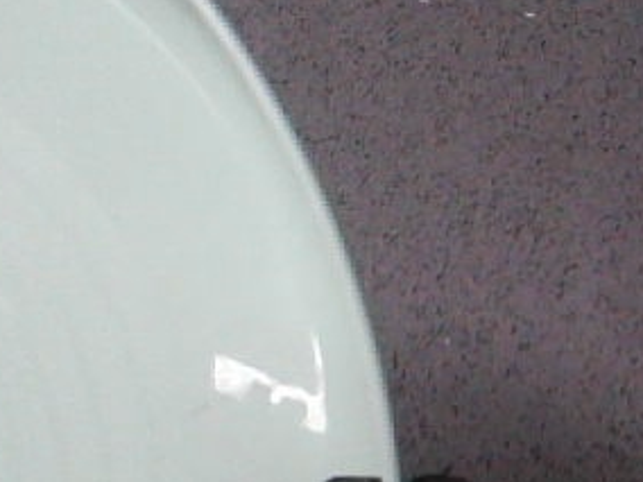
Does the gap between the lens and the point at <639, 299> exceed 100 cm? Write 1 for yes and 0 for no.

0

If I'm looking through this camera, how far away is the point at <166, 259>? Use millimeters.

135 mm

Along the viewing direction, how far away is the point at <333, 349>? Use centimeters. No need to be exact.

13 cm

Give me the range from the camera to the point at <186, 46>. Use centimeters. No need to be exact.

14 cm

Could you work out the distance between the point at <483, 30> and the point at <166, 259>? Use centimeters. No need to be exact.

43 cm

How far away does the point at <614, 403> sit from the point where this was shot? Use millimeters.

425 mm

